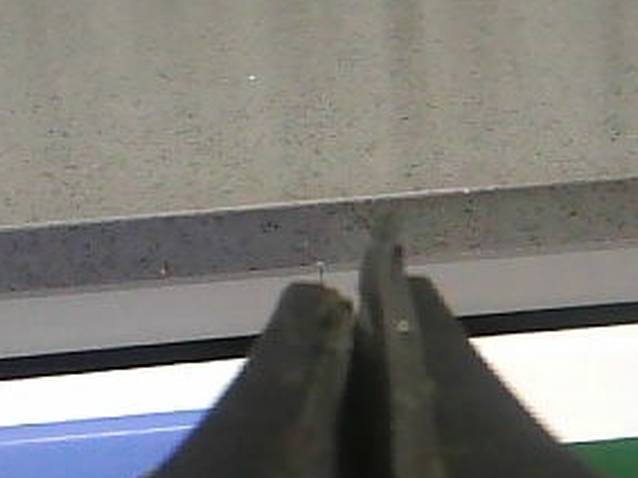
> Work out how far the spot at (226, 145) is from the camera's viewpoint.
66.6cm
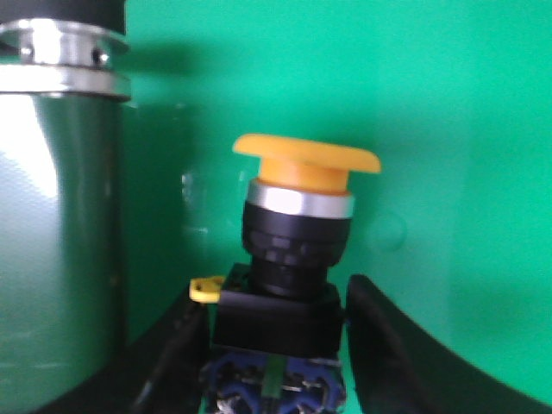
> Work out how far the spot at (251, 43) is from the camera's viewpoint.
16.2cm
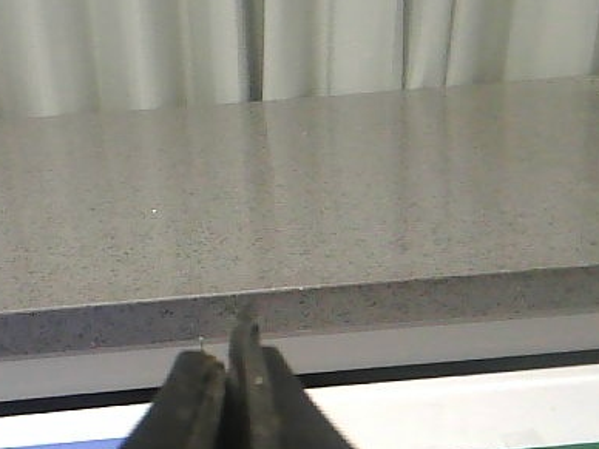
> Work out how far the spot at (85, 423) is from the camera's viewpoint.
59.3cm
